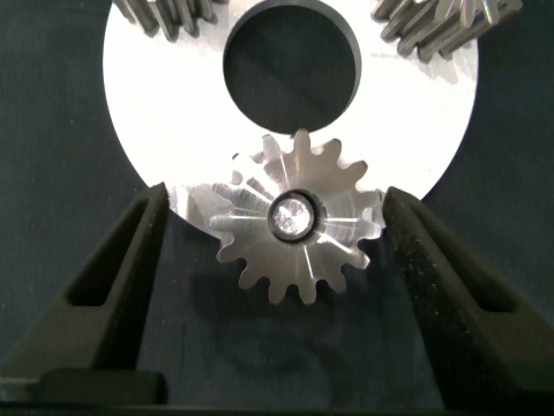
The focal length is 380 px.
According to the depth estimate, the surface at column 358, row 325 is 15.3 cm from the camera.
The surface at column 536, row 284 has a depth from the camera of 16.2 cm.
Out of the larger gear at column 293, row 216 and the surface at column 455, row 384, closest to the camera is the surface at column 455, row 384.
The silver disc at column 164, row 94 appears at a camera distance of 13.1 cm.
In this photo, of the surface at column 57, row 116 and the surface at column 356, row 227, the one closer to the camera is the surface at column 356, row 227.
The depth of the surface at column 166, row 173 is 13.4 cm.
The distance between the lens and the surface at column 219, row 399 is 14.8 cm.
